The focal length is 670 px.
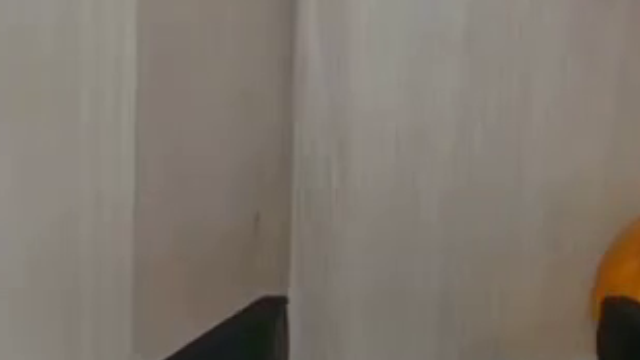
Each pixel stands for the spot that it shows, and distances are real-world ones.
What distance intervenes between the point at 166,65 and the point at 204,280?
5.5cm

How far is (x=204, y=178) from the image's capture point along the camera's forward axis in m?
0.17

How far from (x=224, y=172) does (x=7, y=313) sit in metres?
0.06

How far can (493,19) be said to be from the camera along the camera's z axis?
0.438ft

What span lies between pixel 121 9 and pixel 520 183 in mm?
109

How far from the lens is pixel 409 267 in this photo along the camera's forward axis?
0.425 feet

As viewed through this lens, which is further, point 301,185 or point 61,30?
point 61,30

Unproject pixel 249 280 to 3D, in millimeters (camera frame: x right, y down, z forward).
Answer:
(-18, 26, 172)

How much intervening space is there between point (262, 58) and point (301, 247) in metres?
0.06

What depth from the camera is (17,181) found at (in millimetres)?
171

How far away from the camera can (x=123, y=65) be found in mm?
174

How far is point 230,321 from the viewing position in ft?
0.33

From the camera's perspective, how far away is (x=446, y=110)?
13.2cm

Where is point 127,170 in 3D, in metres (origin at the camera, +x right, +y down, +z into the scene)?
(-0.048, -0.002, 0.173)

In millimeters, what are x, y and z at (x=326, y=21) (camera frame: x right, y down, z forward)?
(1, -31, 132)

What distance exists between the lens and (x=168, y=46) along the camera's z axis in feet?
0.57

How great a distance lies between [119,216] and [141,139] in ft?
0.07

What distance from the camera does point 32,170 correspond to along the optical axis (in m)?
0.17

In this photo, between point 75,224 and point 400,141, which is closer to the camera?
point 400,141

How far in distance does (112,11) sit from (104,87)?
1.9cm

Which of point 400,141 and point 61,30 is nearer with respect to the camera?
point 400,141
